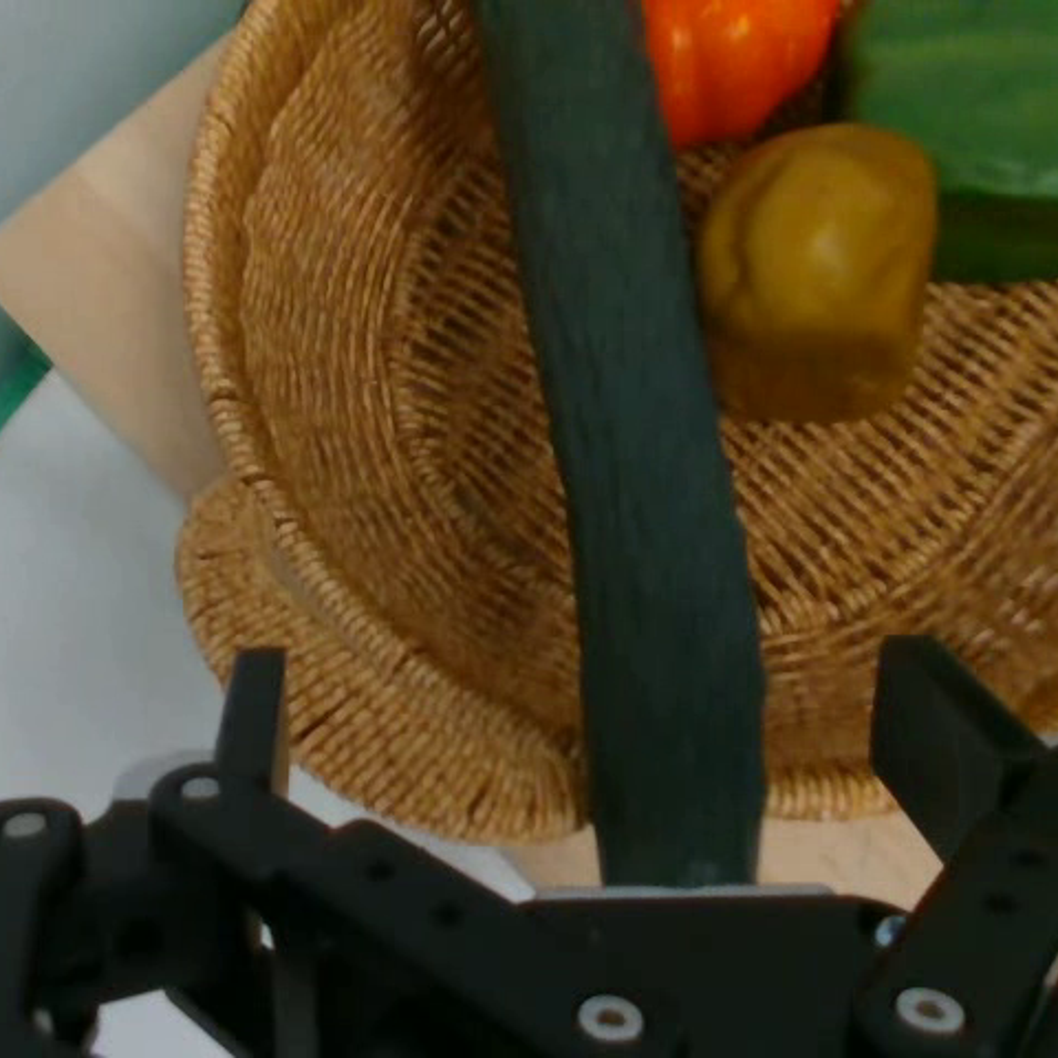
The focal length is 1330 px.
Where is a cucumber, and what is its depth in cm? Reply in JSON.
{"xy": [633, 483], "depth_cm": 27.1}
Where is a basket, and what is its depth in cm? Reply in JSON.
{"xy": [382, 441], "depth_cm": 37.0}
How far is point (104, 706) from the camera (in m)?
0.38
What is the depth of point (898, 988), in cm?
9.6
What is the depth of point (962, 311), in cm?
37.0
